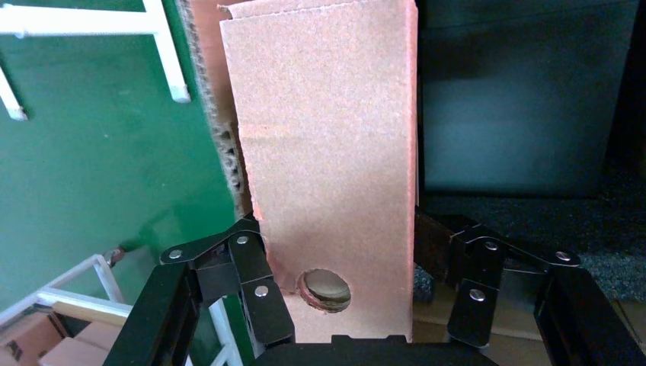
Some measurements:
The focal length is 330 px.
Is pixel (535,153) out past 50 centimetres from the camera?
No.
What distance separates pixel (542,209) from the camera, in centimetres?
About 32.1 centimetres.
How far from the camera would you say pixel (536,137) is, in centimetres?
About 30.9 centimetres.
